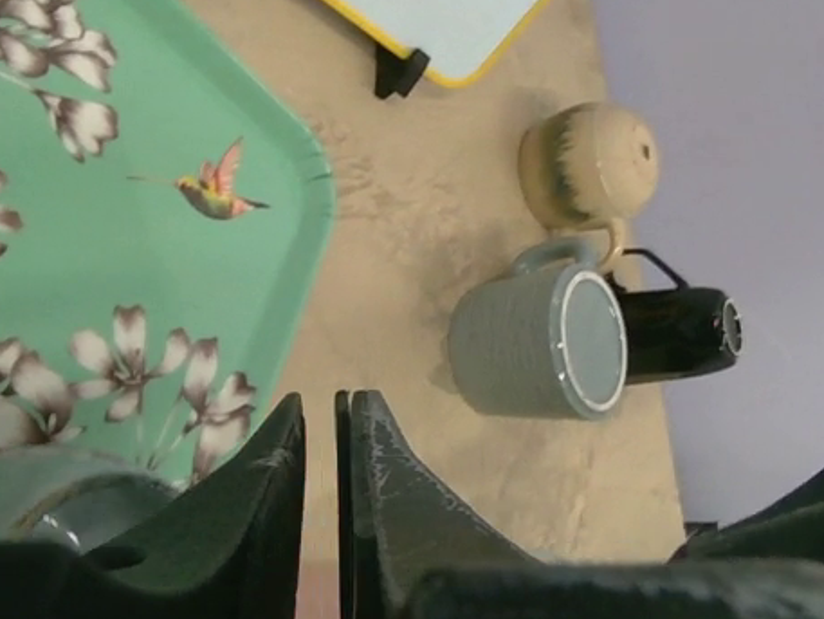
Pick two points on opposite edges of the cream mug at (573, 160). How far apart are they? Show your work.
True size ≈ 10.8 cm
Edges: (527, 132), (644, 204)
Size in the image = √((644 - 527)² + (204 - 132)²) = 137 px
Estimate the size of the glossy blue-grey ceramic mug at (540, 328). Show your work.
True size ≈ 12.1 cm
Edges: (449, 328), (624, 328)
Size in the image = 624 - 449 = 175 px
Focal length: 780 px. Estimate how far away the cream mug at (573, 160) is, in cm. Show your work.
Depth = focal length · true size / size in the image = 780 · 10.8 / 137 = 61.5 cm
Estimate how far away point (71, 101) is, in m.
0.34
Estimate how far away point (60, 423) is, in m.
0.31
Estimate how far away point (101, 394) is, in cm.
32.7
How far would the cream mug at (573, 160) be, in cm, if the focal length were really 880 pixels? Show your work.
Depth = focal length · true size / size in the image = 880 · 10.8 / 137 = 69.4 cm
